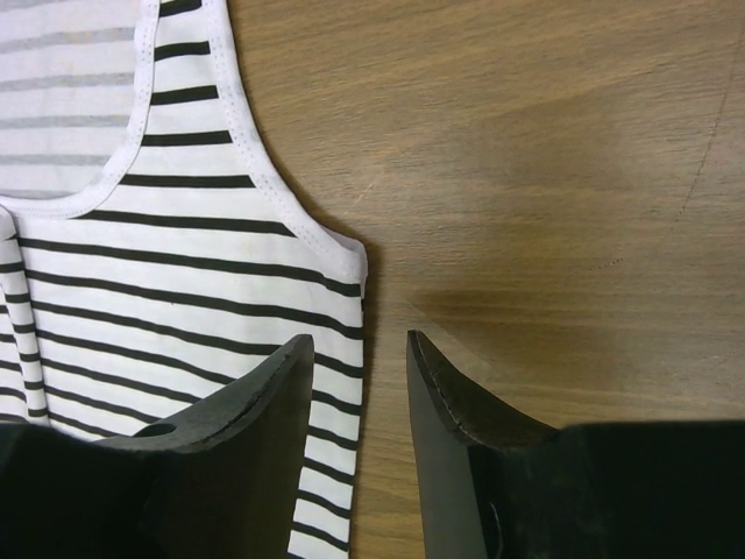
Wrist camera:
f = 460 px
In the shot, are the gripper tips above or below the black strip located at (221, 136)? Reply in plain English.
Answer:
The gripper tips appear below the black strip located at (221, 136) in the shot.
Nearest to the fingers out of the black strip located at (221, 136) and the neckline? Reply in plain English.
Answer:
Relative to the fingertips, the closer of the black strip located at (221, 136) and the neckline is the black strip.
